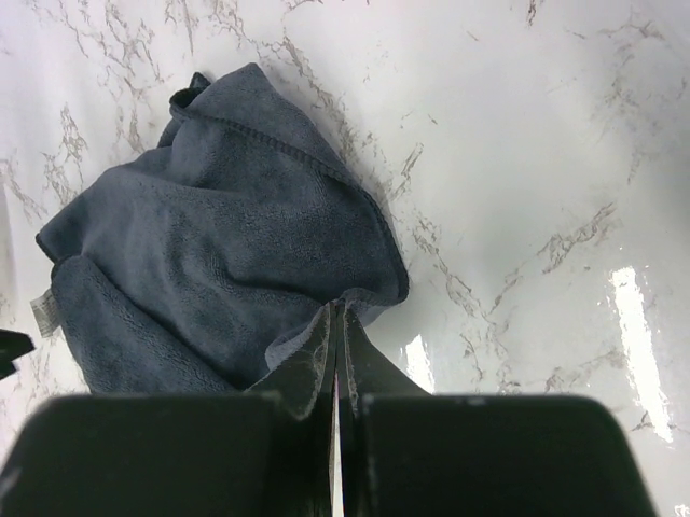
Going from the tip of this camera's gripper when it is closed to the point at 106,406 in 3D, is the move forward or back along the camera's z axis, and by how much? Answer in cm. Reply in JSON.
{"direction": "back", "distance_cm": 11.5}

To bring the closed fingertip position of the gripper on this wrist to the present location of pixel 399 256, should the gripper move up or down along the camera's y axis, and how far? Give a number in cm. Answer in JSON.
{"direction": "up", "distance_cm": 2.2}

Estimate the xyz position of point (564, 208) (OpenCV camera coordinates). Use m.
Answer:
(0.101, -0.023, 0.190)

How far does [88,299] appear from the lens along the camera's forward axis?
0.875 ft

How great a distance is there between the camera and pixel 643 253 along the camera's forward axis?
0.178 meters

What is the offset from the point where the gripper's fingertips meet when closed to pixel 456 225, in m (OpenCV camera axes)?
(0.059, -0.038, 0.064)

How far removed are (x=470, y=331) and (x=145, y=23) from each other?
1.020 feet

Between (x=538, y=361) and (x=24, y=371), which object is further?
(x=24, y=371)

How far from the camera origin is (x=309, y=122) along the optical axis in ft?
0.742

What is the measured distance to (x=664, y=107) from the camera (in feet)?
0.562

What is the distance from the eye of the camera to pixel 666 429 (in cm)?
17.8

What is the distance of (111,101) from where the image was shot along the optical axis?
0.328 metres

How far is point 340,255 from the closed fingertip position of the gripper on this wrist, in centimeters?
8.0

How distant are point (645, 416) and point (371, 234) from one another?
150 millimetres

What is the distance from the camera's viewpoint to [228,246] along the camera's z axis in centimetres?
22.8

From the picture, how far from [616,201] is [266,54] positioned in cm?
20.9

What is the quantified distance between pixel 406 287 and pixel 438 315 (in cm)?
2.2

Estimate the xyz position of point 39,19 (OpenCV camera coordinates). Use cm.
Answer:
(-26.5, -20.9, 36.5)

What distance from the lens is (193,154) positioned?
24.6 centimetres

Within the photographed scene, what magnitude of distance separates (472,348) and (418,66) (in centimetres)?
14.8

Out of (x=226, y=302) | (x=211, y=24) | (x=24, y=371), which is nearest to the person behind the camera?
(x=226, y=302)

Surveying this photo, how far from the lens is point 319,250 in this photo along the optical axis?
22.4cm

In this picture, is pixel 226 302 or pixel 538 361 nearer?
pixel 538 361

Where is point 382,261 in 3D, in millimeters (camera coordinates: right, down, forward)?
(21, 1, 227)

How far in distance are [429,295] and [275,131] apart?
120mm

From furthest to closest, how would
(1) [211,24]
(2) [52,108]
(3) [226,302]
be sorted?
(2) [52,108] → (1) [211,24] → (3) [226,302]

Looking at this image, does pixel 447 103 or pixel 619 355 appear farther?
pixel 447 103
